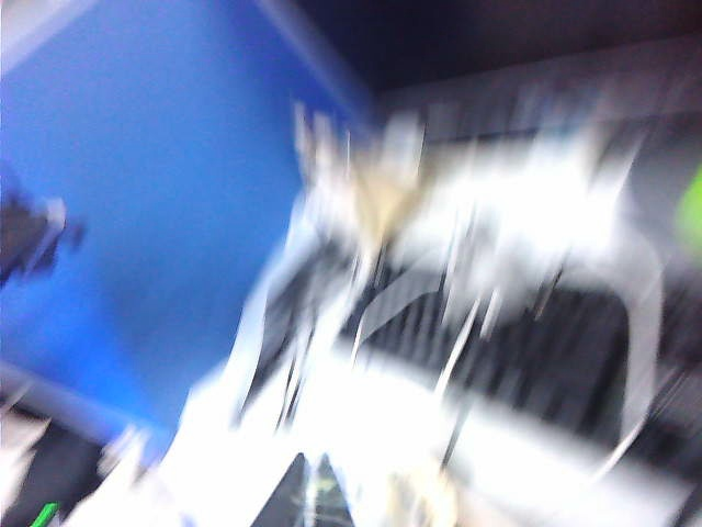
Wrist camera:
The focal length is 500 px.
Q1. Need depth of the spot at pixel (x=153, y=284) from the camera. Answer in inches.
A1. 24.5 inches

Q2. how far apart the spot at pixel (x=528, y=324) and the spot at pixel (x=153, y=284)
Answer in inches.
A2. 18.1 inches

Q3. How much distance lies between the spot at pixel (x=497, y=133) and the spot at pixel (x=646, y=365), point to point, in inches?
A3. 12.2 inches

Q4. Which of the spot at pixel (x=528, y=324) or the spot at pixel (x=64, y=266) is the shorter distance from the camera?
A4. the spot at pixel (x=528, y=324)

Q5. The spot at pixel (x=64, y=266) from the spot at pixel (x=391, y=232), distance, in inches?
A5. 14.7 inches

